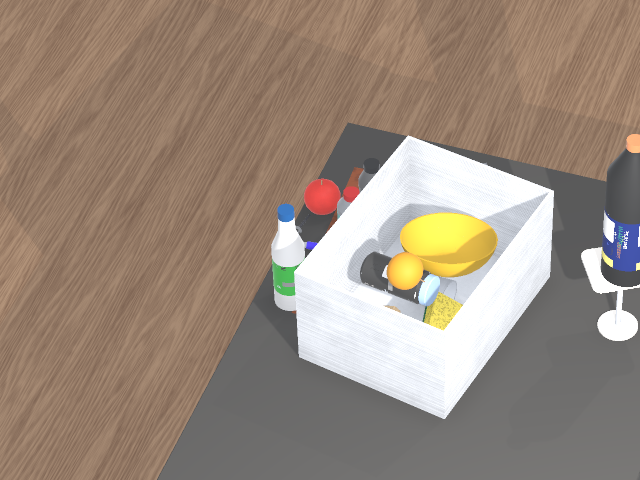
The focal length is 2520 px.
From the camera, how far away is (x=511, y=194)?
4569mm

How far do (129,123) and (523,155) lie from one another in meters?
0.960

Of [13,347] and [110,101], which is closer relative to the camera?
[13,347]

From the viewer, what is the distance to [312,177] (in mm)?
5982

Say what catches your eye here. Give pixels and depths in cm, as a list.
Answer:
- bottle (286, 258): 452.8 cm
- jar (380, 281): 450.0 cm

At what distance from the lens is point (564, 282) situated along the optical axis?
4655 millimetres

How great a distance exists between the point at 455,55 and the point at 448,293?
5.756 feet

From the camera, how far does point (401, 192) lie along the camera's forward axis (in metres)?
4.681

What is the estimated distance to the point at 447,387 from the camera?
4383 mm

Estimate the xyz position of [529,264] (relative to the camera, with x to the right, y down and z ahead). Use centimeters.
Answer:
(37.7, 4.4, 453.7)

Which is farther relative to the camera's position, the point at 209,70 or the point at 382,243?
the point at 209,70

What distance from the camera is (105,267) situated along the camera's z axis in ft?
19.005

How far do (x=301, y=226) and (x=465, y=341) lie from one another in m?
0.522

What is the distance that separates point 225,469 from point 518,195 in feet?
2.408

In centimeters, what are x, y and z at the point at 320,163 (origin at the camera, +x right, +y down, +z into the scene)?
(0.1, -18.2, 601.5)

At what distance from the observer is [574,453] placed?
4366mm

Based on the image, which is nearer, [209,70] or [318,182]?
[318,182]

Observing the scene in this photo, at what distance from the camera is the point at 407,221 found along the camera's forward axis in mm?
4760
